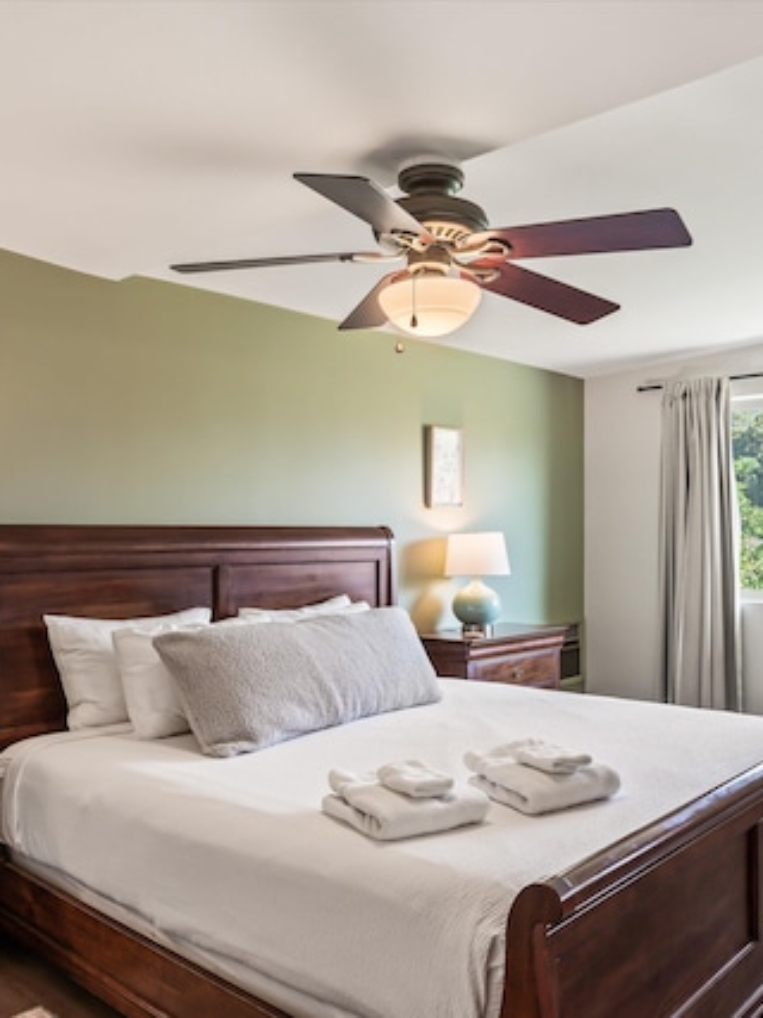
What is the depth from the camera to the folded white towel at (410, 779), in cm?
196.3
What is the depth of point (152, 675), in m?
2.867
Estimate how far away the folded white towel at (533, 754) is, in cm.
213.7
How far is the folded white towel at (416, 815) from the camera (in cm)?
190.5
